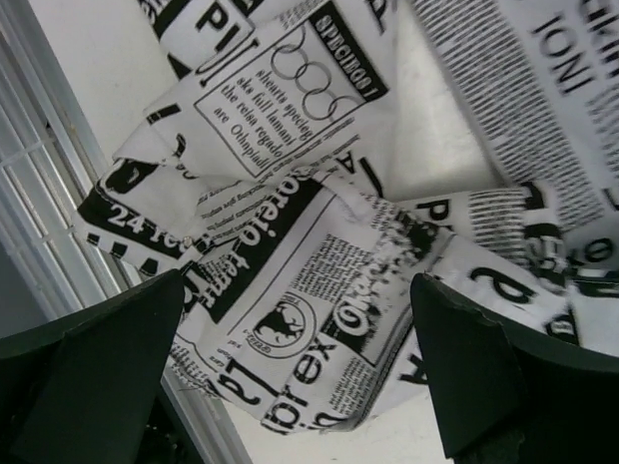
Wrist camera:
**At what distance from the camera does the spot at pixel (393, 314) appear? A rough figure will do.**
The depth is 23 cm.

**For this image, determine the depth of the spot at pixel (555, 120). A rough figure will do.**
I'd estimate 24 cm.

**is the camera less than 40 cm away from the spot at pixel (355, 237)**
yes

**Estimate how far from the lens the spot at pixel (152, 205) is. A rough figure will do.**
It's about 27 cm away.

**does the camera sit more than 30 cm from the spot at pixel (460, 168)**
no

